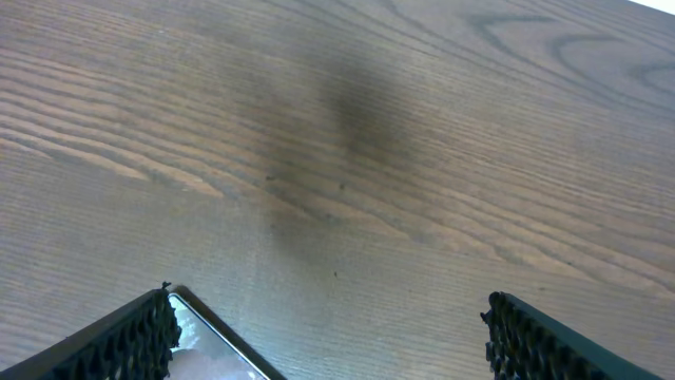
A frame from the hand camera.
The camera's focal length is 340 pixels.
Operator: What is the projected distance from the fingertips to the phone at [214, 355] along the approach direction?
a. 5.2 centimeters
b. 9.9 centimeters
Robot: b
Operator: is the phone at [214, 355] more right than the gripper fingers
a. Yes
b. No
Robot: b
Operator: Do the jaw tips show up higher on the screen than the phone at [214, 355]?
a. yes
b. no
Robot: a
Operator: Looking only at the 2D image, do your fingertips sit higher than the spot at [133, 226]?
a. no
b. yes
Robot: a
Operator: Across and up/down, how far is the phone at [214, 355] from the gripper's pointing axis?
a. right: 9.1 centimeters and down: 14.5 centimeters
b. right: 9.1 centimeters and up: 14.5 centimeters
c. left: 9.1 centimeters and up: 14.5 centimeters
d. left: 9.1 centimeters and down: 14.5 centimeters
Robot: d
